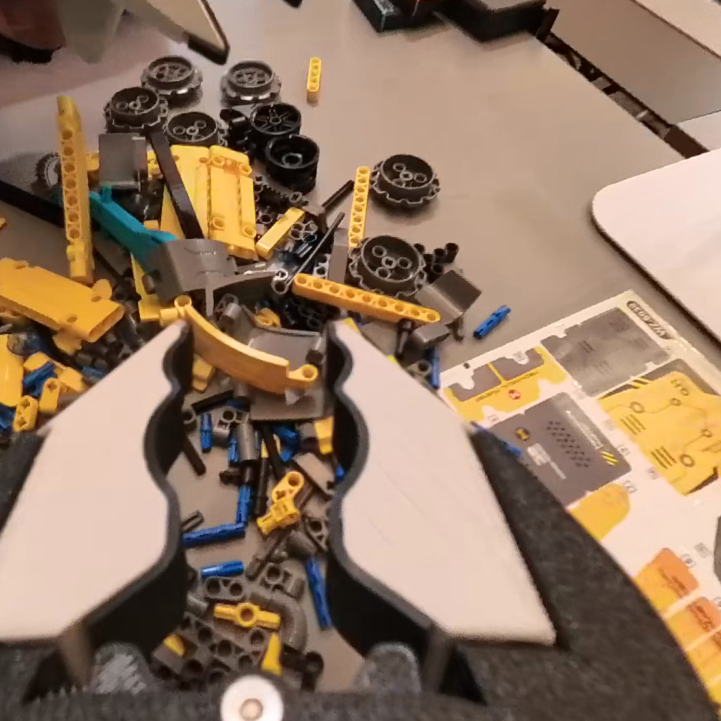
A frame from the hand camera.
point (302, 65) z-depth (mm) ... 380
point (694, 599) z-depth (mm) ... 219
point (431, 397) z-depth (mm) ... 108
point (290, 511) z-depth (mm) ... 193
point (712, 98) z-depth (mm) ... 422
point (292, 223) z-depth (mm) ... 283
